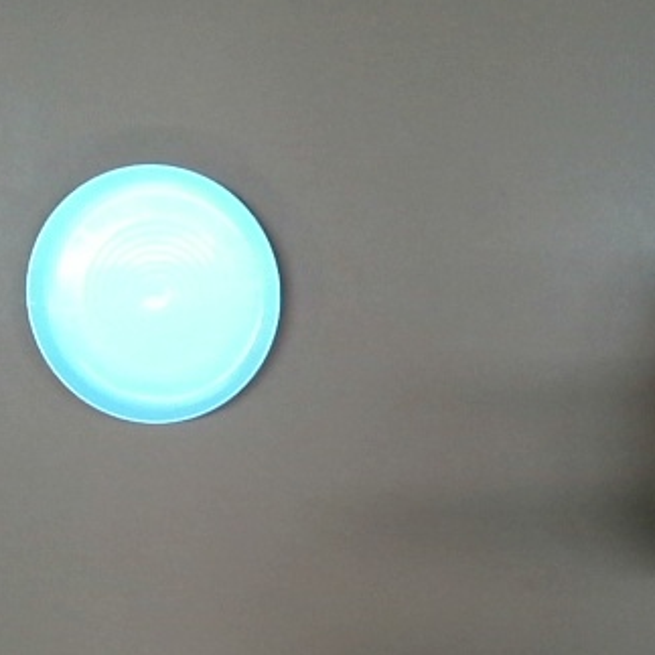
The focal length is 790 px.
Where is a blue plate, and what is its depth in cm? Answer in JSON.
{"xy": [151, 268], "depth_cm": 57.4}
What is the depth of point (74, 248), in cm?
57.0
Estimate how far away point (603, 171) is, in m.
0.562
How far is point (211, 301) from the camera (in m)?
0.577
